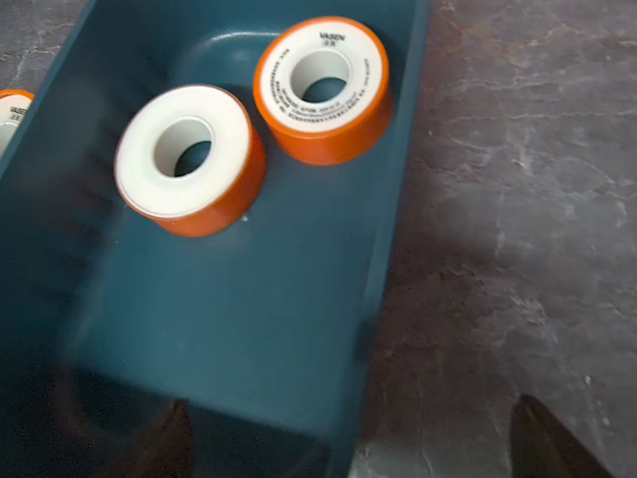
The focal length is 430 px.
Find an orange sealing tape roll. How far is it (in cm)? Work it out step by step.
Position in the image: (329, 132)
Edge pixels: (306, 21), (341, 162)
Apparent span = sqrt((341 - 306)^2 + (162 - 21)^2) = 145 px
True span ≈ 7.4 cm
Distance = focal length * true span / apparent span = 430 * 7.4 / 145 = 21.9 cm
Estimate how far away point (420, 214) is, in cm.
20.9
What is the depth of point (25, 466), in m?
0.157
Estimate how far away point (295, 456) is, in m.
0.174
